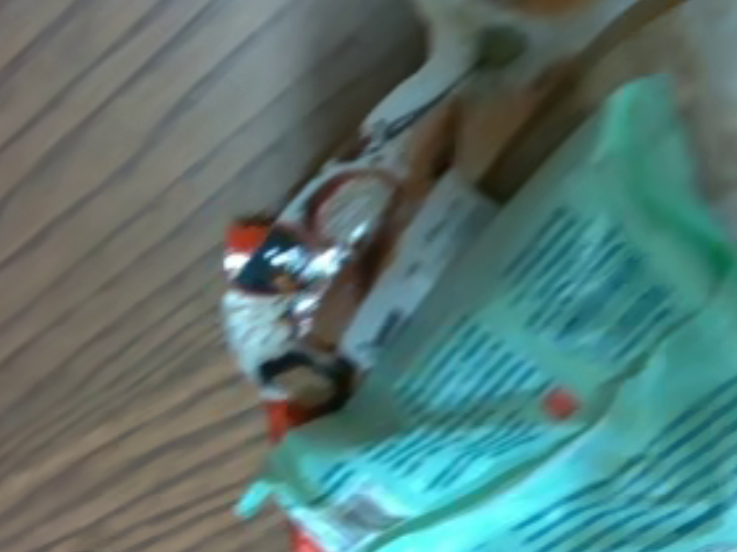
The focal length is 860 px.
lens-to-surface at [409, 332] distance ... 0.169 m
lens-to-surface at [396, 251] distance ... 0.172 m
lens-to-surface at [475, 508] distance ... 0.162 m
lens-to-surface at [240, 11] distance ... 0.181 m
